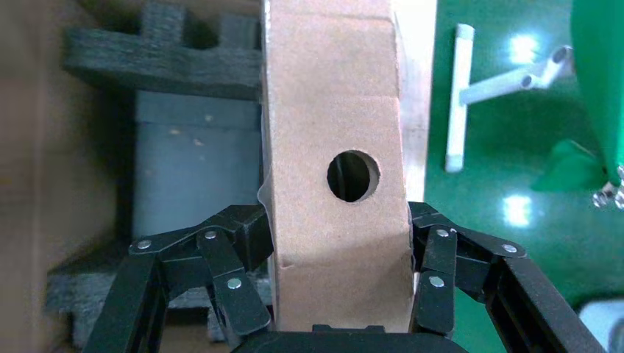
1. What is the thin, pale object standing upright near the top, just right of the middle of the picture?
A white tube or stick
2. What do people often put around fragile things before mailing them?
Bubble wrap or foam
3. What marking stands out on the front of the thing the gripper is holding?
It has a round, dark hole cut through its plain brown surface.
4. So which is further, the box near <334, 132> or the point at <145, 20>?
the point at <145, 20>
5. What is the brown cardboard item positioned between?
The two black gripper fingers
